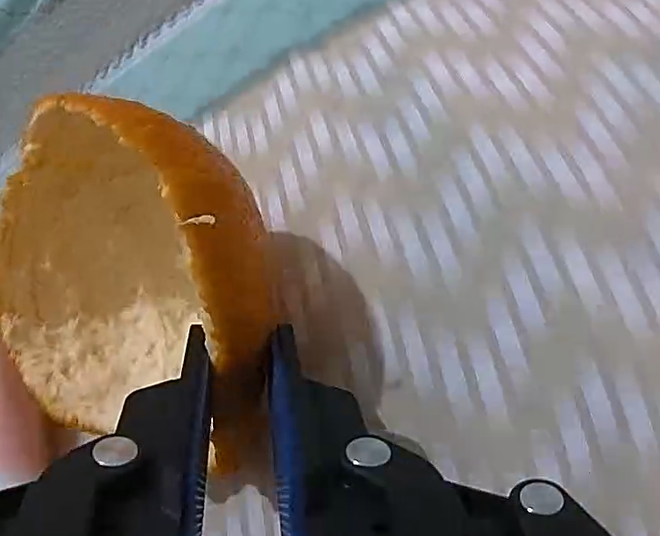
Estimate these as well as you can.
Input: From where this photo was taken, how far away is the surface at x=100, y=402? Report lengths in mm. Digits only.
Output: 129
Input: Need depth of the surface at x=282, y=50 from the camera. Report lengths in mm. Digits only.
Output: 207
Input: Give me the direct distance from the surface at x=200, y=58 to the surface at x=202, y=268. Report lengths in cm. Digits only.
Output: 17.2
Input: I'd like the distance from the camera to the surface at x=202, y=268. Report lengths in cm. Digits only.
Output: 9.6
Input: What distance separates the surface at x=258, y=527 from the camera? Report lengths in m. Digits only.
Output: 0.131
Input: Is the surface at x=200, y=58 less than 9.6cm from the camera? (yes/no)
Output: No
